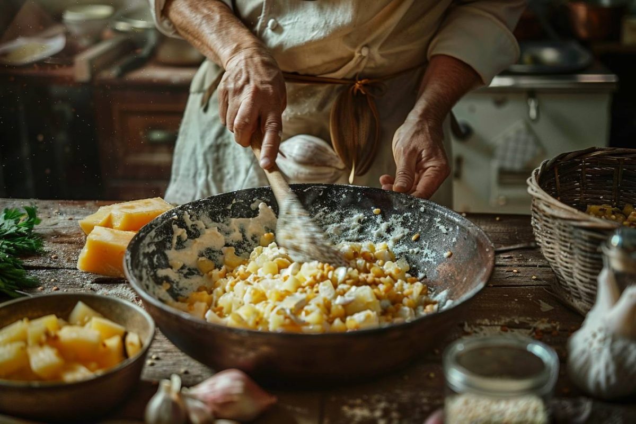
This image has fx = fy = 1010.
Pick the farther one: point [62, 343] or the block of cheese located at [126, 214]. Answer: Measured from the camera, the farther of point [62, 343] and the block of cheese located at [126, 214] is the block of cheese located at [126, 214].
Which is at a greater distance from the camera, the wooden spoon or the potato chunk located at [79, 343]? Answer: Given the wooden spoon and the potato chunk located at [79, 343], the farther one from the lens is the wooden spoon.
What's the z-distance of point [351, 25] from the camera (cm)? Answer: Point [351, 25] is at a depth of 131 centimetres.
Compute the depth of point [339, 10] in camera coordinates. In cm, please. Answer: Point [339, 10] has a depth from the camera of 132 centimetres.
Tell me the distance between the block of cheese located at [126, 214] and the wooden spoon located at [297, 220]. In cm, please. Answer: The block of cheese located at [126, 214] and the wooden spoon located at [297, 220] sit about 23 centimetres from each other.
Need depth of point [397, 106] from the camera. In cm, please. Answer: The depth of point [397, 106] is 146 centimetres.
